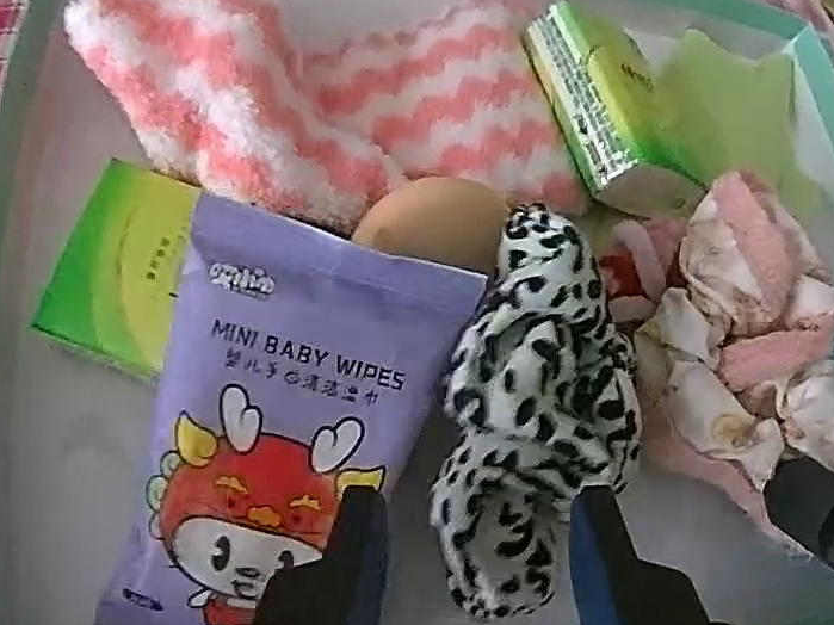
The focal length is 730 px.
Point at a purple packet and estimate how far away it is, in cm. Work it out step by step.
Pixel: (306, 359)
Edges: (155, 410), (394, 482)
Size in the image = √((394 − 155)² + (482 − 410)²) = 250 px
Physical size ≈ 5.1 cm
Distance = focal length × physical size ÷ size in the image = 730 × 5.1 ÷ 250 = 14.9 cm
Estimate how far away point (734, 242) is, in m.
0.174
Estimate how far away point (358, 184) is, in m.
0.172
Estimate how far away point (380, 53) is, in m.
0.198
